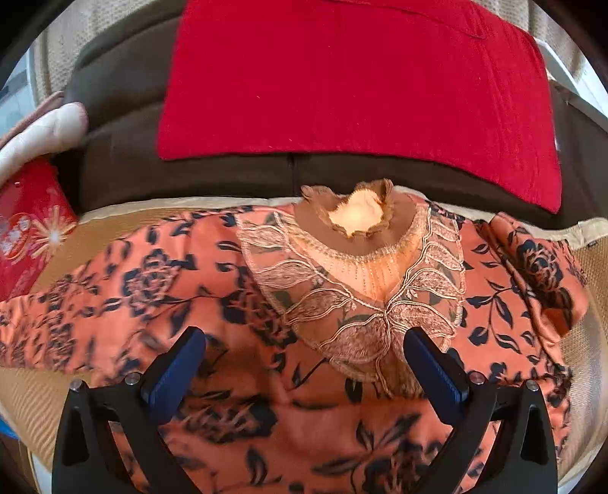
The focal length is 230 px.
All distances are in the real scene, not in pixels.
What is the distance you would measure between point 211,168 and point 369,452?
393 mm

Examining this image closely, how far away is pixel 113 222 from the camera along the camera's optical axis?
27.5 centimetres

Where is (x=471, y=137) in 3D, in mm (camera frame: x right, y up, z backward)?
(292, 212, -283)

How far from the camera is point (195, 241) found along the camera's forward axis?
199mm

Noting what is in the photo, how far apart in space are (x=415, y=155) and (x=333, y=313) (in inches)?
11.44

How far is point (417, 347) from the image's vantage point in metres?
0.093

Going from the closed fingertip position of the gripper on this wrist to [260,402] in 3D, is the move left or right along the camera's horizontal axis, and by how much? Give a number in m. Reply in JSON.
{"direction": "left", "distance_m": 0.025}

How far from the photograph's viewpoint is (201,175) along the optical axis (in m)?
0.334

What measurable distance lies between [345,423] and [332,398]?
19mm

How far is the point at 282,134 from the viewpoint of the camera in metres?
0.310

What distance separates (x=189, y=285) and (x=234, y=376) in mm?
81

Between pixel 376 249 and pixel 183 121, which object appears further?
pixel 183 121

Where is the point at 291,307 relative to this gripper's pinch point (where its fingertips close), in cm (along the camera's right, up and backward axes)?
(-0.8, -0.1, -4.2)

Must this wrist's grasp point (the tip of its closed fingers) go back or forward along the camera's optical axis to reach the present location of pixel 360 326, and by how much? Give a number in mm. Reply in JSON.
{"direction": "forward", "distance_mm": 30}

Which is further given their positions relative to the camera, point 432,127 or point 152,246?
point 432,127

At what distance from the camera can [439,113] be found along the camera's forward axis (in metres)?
0.278

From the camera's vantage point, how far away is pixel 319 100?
0.953 feet

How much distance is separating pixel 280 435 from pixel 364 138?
0.362 metres

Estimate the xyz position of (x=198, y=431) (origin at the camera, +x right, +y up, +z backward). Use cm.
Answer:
(-6.2, -10.3, -10.1)

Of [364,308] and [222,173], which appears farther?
[222,173]

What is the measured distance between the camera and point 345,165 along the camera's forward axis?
328mm

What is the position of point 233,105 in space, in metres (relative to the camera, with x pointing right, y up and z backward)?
(-0.108, 0.240, -0.292)

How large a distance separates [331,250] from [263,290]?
7.0cm

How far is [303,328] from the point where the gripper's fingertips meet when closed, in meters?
0.034

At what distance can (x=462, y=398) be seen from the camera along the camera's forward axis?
0.055 metres
